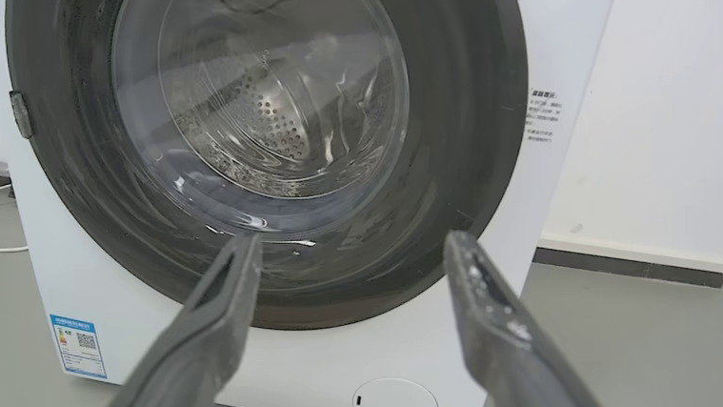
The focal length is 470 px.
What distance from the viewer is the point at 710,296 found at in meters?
1.120

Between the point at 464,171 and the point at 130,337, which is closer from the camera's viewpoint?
the point at 464,171

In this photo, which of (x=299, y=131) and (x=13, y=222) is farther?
(x=13, y=222)

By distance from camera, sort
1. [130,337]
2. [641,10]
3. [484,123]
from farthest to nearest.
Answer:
[641,10], [130,337], [484,123]

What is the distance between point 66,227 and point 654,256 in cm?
120.5

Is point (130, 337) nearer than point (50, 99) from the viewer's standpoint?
No

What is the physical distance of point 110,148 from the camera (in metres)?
0.489

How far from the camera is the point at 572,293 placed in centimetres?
109.1

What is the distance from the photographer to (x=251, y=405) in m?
0.671

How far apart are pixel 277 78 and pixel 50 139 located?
246mm

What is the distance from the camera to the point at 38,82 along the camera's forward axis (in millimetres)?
452

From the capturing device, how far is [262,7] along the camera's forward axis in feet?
1.494

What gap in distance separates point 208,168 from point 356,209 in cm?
18.5

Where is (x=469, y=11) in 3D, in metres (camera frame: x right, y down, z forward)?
(0.082, -0.147, 0.365)

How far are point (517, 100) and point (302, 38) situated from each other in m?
0.218

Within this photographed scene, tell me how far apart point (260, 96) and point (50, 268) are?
1.217 ft

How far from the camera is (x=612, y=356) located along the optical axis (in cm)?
90.9

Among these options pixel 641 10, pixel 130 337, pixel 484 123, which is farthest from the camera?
pixel 641 10

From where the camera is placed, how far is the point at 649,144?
40.01 inches

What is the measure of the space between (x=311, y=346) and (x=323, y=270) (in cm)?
15.5

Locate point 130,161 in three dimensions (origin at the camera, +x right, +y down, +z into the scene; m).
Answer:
(-0.250, -0.046, 0.499)

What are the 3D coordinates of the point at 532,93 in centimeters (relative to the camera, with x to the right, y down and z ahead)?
(15.4, -9.9, 43.2)

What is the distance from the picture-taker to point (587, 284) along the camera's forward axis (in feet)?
3.695
